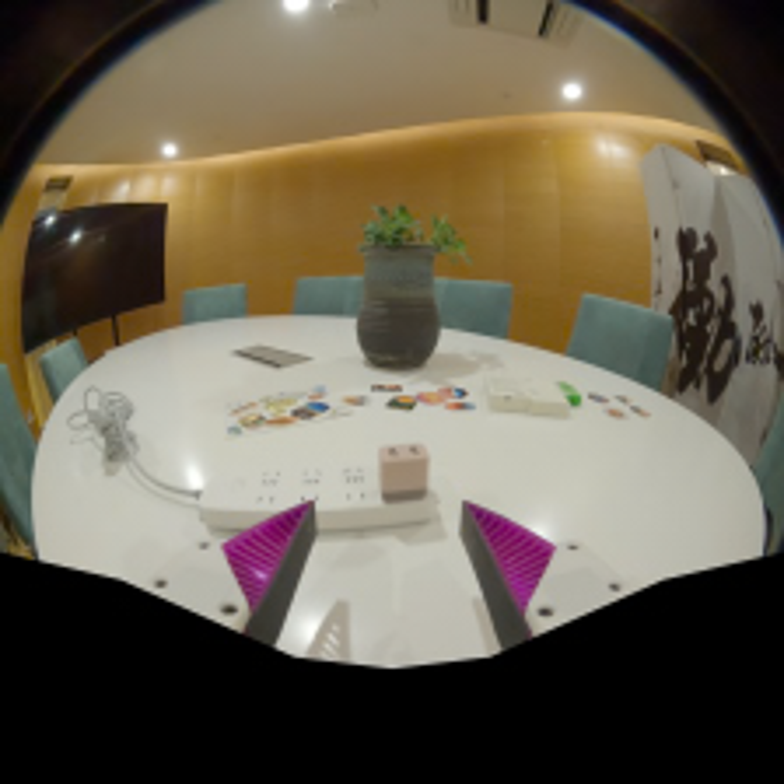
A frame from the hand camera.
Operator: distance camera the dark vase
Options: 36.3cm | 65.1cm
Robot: 65.1cm
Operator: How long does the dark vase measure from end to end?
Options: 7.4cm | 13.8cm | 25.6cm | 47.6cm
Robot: 25.6cm
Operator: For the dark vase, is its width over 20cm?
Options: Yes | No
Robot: No
